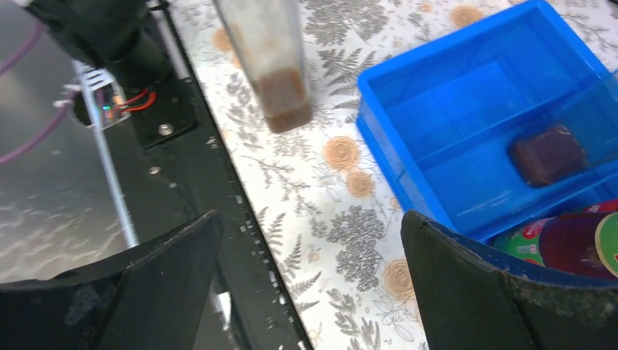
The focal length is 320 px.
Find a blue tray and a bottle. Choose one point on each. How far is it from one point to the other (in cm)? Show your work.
Blue tray: at (455, 96), depth ≈ 35.7 cm
Bottle: at (260, 21), depth ≈ 20.7 cm
Offset across the image ≈ 19.8 cm
Depth offset = 35.7 - 20.7 = 15.0 cm
Distance = √(offset across the image² + depth offset²) = √(19.8² + 15.0²) = 24.8 cm
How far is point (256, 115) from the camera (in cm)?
37.2
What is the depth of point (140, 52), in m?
0.333
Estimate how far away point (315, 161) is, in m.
0.352
